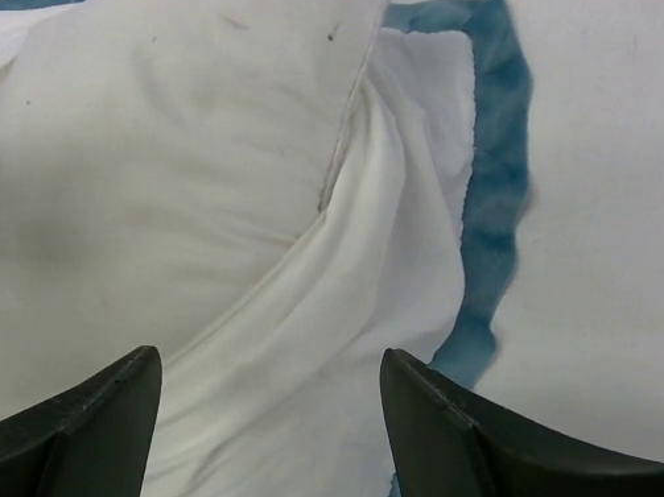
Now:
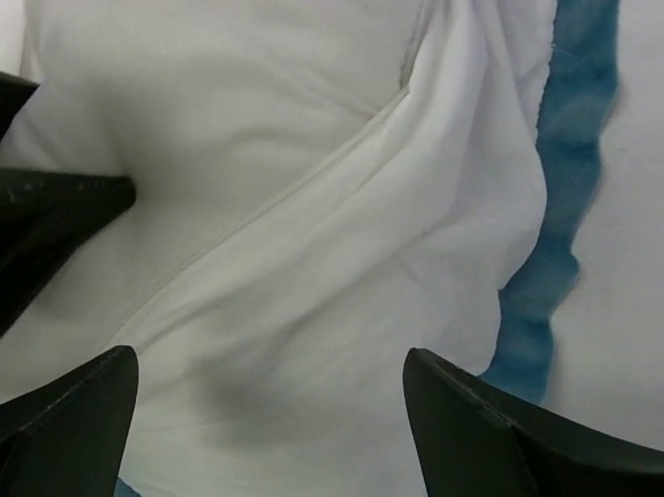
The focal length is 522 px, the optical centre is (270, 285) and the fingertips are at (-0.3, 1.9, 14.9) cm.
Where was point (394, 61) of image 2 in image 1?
[311, 191]
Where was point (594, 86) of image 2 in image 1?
[509, 185]
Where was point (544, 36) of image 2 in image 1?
[467, 139]
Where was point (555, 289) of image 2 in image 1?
[475, 361]
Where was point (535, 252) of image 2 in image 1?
[454, 332]
